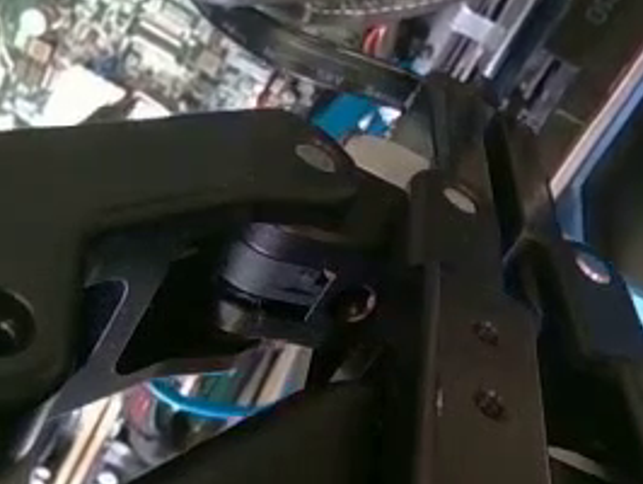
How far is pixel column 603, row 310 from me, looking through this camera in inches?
4.5 in
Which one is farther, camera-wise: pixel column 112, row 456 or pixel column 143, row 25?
Pixel column 112, row 456
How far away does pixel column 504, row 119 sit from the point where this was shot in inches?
5.9 in
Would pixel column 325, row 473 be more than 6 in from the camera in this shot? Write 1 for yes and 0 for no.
0
